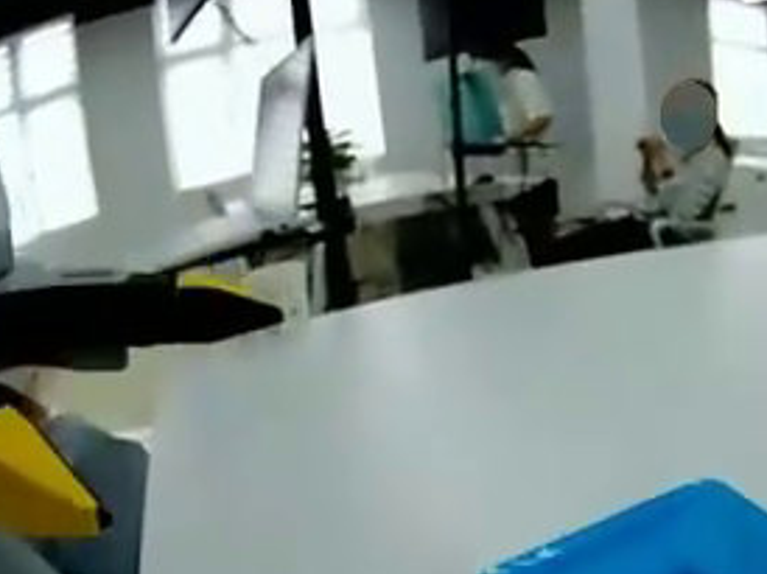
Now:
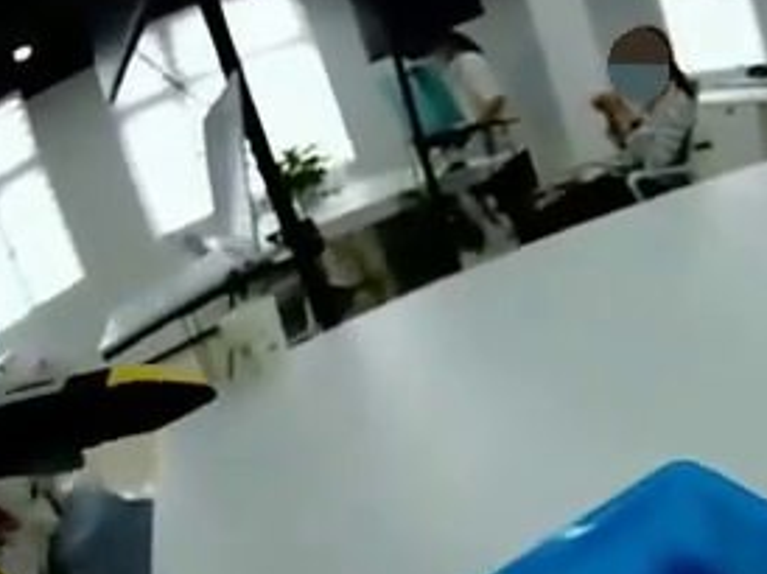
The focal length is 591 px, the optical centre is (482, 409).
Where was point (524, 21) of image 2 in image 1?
[579, 50]
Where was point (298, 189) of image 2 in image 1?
[335, 167]
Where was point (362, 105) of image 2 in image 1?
[406, 101]
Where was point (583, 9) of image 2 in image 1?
[638, 51]
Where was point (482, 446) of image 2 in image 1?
[499, 443]
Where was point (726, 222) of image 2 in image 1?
[750, 280]
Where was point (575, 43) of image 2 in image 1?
[624, 82]
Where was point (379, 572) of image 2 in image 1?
[386, 543]
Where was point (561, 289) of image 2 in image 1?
[585, 313]
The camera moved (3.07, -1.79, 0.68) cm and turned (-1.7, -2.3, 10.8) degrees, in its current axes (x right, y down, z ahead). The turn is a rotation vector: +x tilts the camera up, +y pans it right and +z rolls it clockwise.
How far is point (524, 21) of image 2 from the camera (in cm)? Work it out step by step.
Same point in image 1: (579, 50)
Lens distortion: too large to triangulate
Depth by eye ≈ 397.5 cm
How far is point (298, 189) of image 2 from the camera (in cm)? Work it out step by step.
Same point in image 1: (335, 167)
Lens distortion: too large to triangulate
Depth by eye ≈ 282.2 cm
